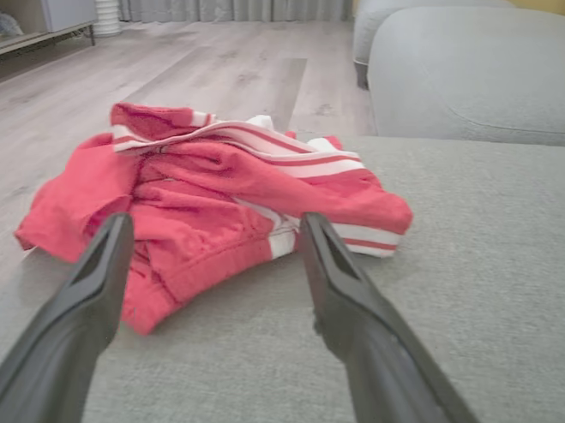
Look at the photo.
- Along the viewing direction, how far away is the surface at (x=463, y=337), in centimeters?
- 21.9 centimeters from the camera.
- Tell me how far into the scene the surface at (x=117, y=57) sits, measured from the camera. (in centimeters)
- Roughly 237.5 centimeters.
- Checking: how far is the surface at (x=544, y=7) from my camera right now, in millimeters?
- I'd say 1605 millimeters.
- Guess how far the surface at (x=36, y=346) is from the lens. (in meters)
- Its depth is about 0.064 meters.
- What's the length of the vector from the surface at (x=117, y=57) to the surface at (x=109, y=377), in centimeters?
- Around 256.7 centimeters, point to point.
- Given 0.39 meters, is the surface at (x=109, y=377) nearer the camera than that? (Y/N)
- Y
